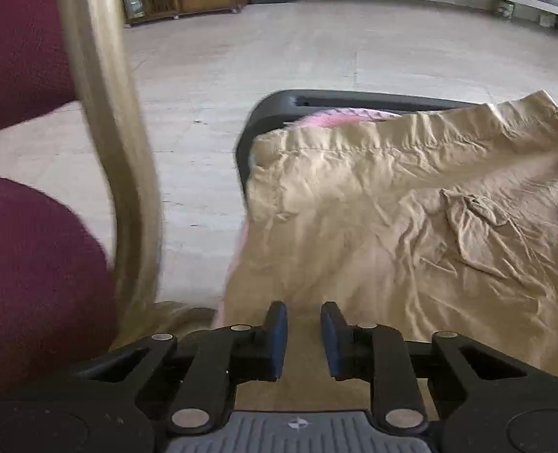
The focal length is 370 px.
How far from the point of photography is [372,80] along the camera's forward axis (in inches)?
40.48

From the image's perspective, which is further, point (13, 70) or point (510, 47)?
point (510, 47)

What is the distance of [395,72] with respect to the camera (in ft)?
3.46

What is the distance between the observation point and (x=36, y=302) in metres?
0.14

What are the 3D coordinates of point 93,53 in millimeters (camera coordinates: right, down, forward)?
(-92, -83, 145)

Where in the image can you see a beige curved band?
[114, 123]

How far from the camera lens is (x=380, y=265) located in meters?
0.16

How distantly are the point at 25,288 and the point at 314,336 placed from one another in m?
0.14

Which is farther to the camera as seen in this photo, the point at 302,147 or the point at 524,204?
the point at 302,147

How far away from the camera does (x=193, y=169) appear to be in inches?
32.44

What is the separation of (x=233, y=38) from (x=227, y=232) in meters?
1.06

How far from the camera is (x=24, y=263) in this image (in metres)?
0.16

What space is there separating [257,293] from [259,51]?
50.55 inches

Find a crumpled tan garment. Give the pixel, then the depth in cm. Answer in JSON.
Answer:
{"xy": [395, 212], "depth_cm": 17.8}

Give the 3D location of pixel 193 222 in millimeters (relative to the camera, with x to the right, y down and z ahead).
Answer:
(-171, -9, 713)

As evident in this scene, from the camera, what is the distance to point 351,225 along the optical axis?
7.03 inches

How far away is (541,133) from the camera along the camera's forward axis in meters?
0.20

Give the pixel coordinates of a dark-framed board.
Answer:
[346, 97]

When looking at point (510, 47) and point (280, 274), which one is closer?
point (280, 274)

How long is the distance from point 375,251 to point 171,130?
901mm
